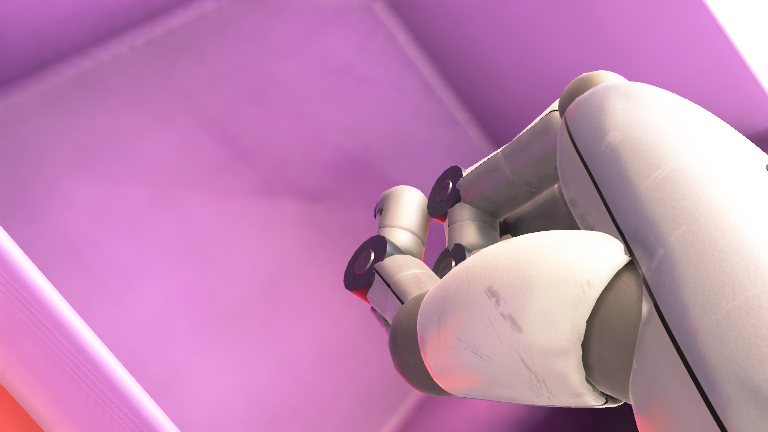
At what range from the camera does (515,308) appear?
3.99 inches

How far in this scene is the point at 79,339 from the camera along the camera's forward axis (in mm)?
86

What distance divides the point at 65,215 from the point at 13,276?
12.6 centimetres

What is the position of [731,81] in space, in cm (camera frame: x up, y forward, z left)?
(4.8, 22.8, -12.3)

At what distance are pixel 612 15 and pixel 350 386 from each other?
0.554 ft

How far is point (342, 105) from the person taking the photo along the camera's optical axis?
0.272 m

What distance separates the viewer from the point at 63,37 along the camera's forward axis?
19.9cm

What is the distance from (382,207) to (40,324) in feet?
0.323

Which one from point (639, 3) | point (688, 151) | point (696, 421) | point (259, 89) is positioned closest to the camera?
point (696, 421)

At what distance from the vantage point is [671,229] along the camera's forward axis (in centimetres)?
9.2

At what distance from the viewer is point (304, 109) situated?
0.261 meters

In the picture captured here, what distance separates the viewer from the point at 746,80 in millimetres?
224

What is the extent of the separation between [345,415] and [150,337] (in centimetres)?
7.4

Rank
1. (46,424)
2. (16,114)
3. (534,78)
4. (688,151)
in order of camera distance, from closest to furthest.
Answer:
(688,151) < (46,424) < (16,114) < (534,78)

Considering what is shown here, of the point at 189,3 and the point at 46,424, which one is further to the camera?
the point at 189,3

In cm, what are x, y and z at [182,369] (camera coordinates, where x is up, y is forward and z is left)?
(-4.9, 20.5, 6.5)

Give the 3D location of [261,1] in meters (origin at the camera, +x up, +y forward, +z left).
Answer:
(0.089, 0.266, 0.051)

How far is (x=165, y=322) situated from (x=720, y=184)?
16.9 centimetres

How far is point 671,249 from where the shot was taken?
0.294ft

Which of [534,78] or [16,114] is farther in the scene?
[534,78]

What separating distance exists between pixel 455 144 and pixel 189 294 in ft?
0.473

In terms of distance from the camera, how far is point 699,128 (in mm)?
108
